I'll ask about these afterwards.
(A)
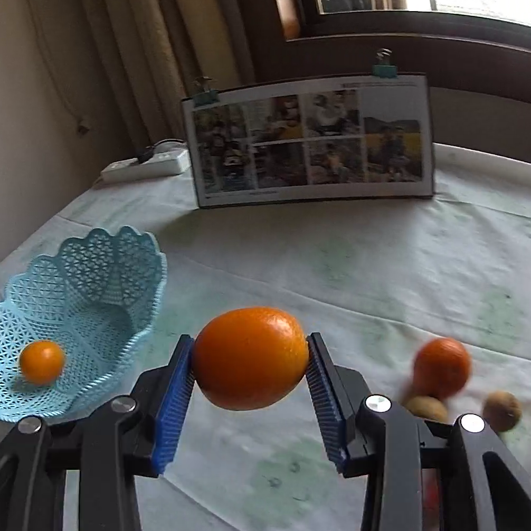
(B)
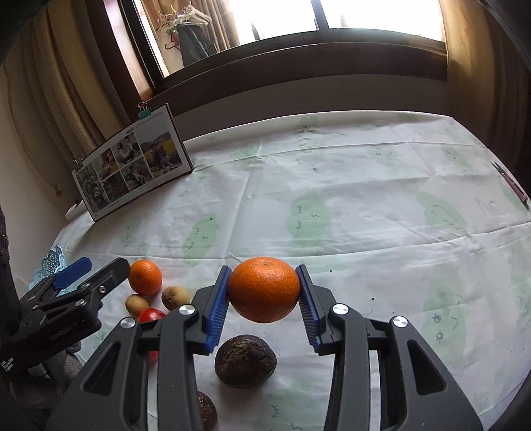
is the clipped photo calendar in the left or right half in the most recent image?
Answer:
left
